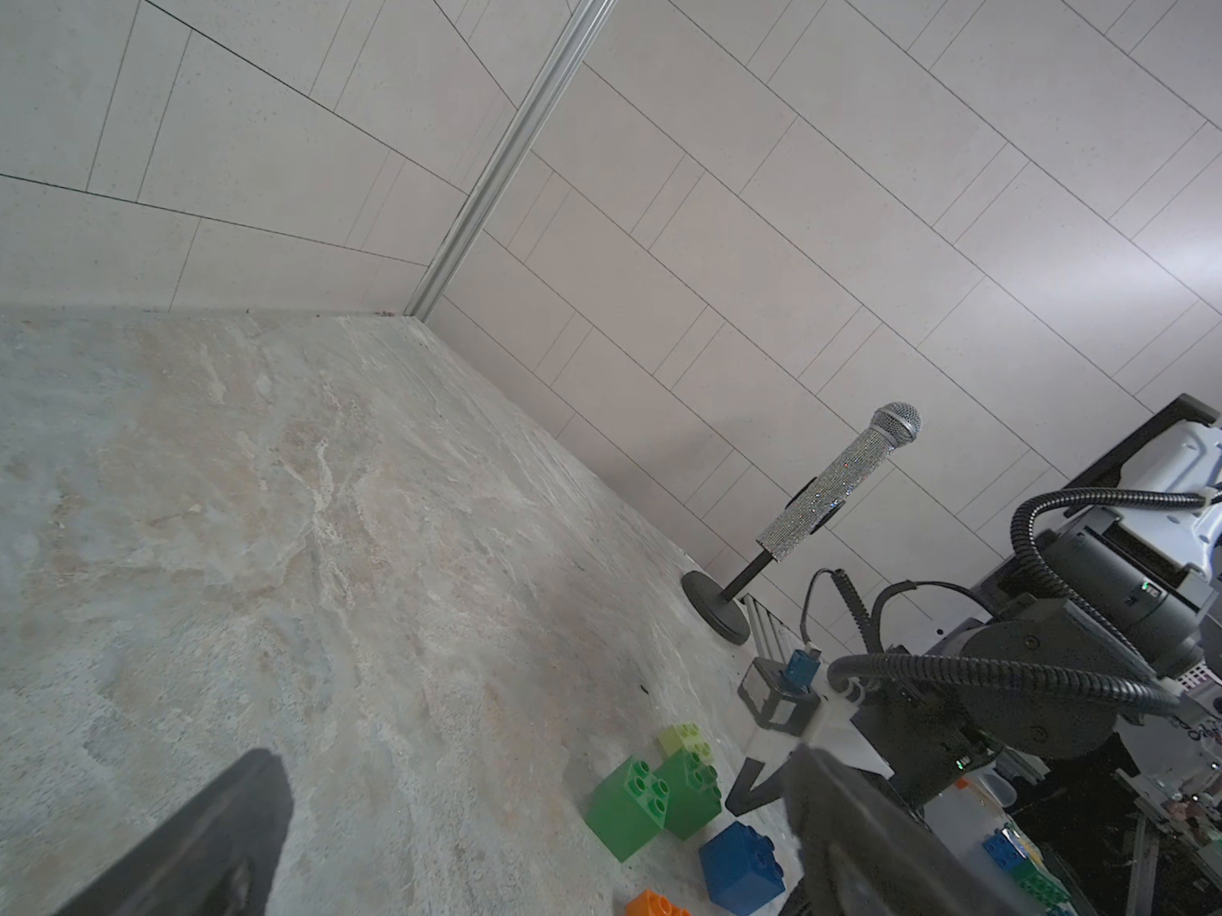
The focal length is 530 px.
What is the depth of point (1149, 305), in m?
0.687
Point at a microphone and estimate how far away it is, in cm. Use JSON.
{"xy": [894, 423], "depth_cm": 59.7}
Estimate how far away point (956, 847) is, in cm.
66.4
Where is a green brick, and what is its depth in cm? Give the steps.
Pixel: (629, 804)
Endpoints: (598, 836), (659, 779)
Size in pixels = sqrt((659 - 598)^2 + (836 - 779)^2) = 83 px
Real size: about 4.8 cm
Depth = focal length * real size / size in pixels = 530 * 4.8 / 83 = 30.7 cm
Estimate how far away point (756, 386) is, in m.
0.814
